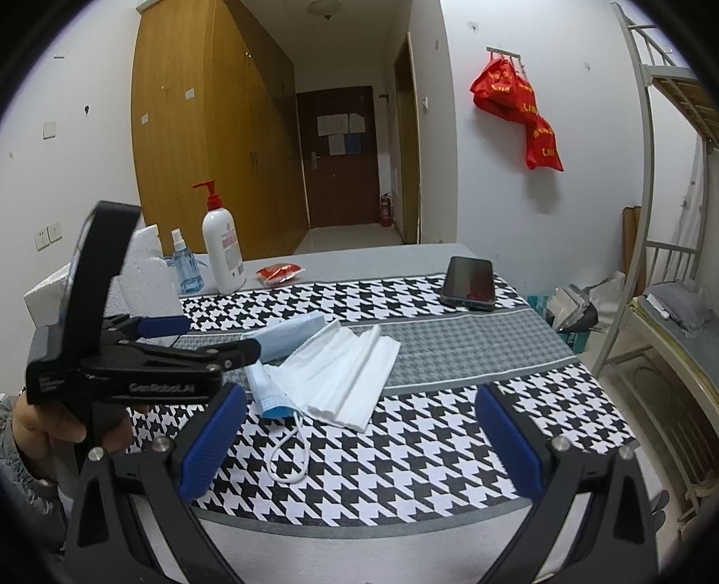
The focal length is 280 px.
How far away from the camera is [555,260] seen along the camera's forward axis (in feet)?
4.441

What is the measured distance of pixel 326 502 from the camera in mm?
150

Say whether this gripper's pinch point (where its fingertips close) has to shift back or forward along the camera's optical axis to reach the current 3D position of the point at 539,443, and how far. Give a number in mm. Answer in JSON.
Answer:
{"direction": "back", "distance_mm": 65}

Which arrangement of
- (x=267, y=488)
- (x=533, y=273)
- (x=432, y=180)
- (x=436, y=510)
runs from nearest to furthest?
(x=436, y=510) → (x=267, y=488) → (x=533, y=273) → (x=432, y=180)

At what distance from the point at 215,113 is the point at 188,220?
0.665 meters

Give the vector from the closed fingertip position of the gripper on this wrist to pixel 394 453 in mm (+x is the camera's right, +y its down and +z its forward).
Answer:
(25, 73, 53)

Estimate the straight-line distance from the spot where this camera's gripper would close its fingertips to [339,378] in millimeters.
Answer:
121

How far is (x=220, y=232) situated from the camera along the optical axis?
399 mm

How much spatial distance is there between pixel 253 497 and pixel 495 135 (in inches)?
59.24

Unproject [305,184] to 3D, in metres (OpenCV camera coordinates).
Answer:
(-0.767, -1.721, 3.589)

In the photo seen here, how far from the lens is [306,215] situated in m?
3.768

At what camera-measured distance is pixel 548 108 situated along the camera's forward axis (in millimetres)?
913

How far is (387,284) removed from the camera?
0.427 meters

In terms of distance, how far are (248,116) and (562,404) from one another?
2318 millimetres

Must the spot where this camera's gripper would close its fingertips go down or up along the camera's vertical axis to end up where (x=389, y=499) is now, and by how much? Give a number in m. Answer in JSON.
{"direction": "down", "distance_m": 0.093}

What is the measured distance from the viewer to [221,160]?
1.328 meters

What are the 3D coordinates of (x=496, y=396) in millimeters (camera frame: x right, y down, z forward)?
(52, 35, 92)

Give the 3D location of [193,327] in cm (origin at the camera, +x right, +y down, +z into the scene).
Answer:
(-25.0, 3.3, 35.8)

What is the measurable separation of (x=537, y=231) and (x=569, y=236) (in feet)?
0.874

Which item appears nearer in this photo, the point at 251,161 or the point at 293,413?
the point at 293,413

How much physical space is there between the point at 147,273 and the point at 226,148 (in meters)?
1.548

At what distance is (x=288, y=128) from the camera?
2681 millimetres

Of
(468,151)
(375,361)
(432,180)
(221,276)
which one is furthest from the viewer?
(432,180)

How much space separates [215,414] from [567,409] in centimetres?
26.6

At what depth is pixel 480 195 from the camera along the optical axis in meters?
1.198

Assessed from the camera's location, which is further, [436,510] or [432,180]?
[432,180]

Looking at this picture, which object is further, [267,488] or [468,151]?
[468,151]
